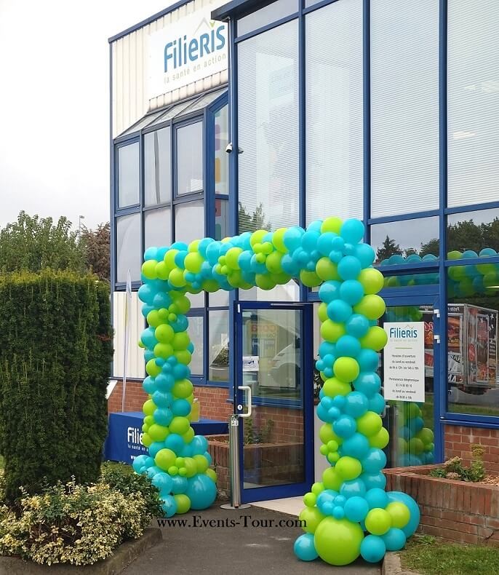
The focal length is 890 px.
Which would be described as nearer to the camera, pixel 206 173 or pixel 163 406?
pixel 163 406

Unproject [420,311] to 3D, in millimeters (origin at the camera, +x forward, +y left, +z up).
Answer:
(8727, -1681, -239)

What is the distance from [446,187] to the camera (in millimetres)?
8578

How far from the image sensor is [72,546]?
7.00 metres

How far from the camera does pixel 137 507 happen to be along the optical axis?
7730mm

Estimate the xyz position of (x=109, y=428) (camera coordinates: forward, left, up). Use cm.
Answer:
(1234, 194, -195)

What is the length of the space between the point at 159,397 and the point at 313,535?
247 centimetres

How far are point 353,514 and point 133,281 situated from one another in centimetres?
932

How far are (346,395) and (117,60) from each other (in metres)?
11.2

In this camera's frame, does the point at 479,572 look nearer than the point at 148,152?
Yes

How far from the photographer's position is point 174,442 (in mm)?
9078

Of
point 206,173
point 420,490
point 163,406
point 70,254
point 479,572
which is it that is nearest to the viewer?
point 479,572

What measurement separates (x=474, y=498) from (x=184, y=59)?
10068 mm

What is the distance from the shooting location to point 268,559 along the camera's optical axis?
7.45 meters

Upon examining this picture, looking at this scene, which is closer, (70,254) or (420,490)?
(420,490)

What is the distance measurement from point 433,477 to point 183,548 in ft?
7.43

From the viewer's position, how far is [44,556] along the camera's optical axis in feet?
22.7

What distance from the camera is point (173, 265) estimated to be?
29.7 feet

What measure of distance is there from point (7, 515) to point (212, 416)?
607 cm

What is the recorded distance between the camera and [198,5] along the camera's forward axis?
47.8 ft

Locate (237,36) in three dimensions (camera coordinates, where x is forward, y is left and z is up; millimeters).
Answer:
(11492, 155, 3247)

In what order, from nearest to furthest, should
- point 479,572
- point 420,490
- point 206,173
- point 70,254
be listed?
point 479,572
point 420,490
point 206,173
point 70,254

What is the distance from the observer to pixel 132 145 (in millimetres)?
15695
